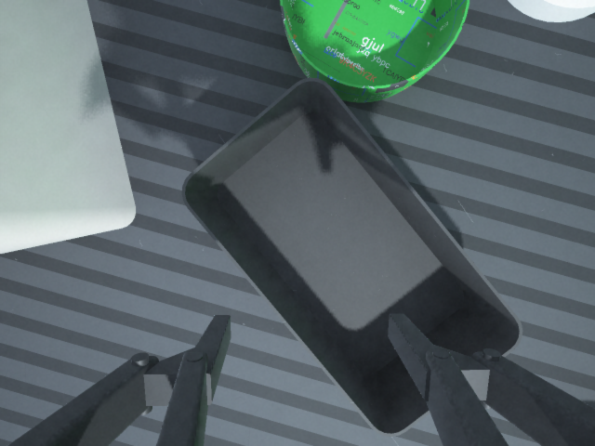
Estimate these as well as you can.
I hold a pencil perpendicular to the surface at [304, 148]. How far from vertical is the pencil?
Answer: 0 degrees
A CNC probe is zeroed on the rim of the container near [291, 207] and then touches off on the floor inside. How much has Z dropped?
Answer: 6.4 cm
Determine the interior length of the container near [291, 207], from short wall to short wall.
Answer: 16.8 cm
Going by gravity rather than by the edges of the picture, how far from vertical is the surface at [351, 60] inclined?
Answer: 90 degrees
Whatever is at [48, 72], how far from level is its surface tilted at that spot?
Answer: 90 degrees
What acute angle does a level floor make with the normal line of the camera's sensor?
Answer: 86 degrees
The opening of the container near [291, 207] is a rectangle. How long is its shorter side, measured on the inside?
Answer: 9.0 cm
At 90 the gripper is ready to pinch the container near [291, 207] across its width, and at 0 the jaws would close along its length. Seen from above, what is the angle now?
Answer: 50 degrees
